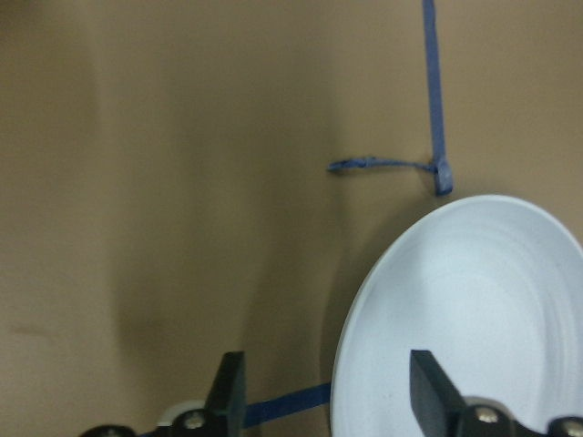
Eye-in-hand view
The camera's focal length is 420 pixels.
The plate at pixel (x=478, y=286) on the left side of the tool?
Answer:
no
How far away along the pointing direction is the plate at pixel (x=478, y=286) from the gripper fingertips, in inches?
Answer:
3.7 in
